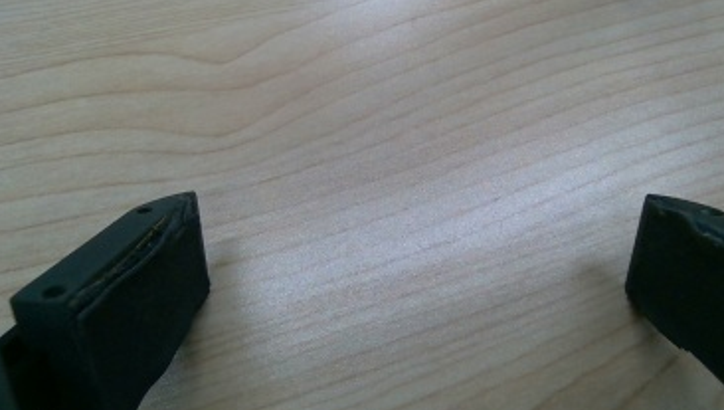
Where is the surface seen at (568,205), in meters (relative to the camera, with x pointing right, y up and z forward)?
(0.050, 0.000, 0.103)

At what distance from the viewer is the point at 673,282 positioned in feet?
0.23

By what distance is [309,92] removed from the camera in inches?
4.65

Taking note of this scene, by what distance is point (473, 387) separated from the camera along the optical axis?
8.7cm

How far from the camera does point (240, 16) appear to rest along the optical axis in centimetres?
13.0

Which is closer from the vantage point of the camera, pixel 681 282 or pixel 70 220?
pixel 681 282

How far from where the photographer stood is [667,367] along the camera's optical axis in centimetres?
8.8

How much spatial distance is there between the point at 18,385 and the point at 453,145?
0.09m

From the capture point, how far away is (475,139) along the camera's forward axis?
0.11 metres

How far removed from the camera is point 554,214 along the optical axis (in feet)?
0.33

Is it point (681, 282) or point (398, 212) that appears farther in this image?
point (398, 212)

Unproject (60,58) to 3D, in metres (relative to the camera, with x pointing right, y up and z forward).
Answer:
(-0.087, 0.042, 0.125)

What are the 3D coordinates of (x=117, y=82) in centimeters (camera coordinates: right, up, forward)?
(-6.8, 3.4, 12.1)

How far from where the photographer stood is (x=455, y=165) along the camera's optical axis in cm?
10.8

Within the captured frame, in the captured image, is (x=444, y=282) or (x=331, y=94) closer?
(x=444, y=282)

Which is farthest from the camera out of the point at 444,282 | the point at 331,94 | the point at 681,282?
the point at 331,94

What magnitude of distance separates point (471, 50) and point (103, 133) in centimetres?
10.3

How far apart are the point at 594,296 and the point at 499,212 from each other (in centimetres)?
2.8

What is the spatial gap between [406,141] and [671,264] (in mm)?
63

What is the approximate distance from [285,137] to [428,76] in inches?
1.69

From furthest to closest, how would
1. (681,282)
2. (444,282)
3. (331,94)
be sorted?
(331,94) > (444,282) > (681,282)

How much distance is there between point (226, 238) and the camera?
0.333 ft

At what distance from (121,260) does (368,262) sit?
0.169 feet
